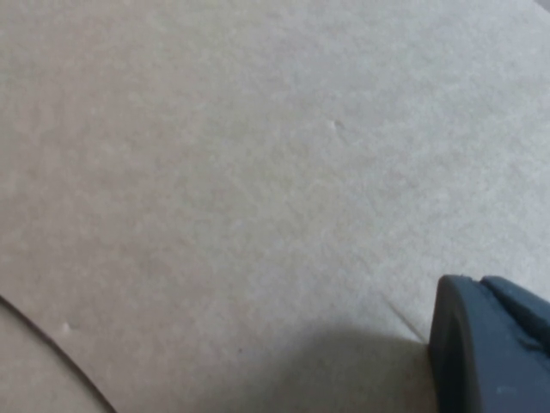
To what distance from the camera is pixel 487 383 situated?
0.075m

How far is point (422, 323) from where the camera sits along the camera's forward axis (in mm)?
120

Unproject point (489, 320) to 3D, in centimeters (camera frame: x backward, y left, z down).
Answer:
(-9.5, -4.0, 1.9)

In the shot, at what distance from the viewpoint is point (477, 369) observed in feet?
0.258

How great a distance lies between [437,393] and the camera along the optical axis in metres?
0.108

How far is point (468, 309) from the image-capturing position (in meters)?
0.097

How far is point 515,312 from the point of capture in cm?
9.6

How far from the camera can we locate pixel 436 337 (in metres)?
0.110

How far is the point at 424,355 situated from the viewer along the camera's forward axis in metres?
0.118

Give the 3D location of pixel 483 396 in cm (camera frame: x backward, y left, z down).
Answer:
(-7.2, -2.9, 2.5)

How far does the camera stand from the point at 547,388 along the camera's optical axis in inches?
2.88
